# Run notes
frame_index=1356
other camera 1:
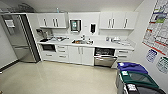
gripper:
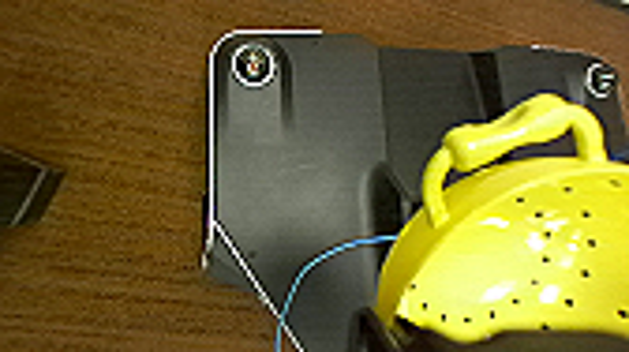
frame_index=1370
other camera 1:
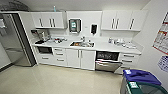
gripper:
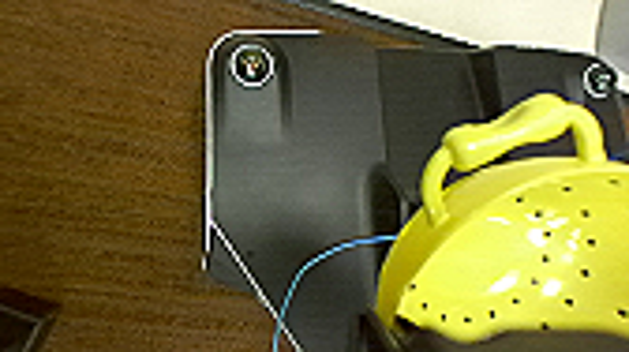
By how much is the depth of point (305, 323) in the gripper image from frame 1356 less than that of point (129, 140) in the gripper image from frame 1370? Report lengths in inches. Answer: 7.4 inches.
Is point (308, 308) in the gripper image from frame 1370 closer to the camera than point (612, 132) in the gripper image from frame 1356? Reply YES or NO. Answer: YES.
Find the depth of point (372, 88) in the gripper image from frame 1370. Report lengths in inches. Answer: 18.7 inches.
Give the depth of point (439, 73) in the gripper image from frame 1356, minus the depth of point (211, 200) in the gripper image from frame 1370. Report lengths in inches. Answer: 5.2 inches.
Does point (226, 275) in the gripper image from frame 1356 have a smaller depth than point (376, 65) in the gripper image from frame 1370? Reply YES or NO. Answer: YES.
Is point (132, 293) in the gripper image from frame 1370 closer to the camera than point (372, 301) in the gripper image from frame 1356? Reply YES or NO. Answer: NO.
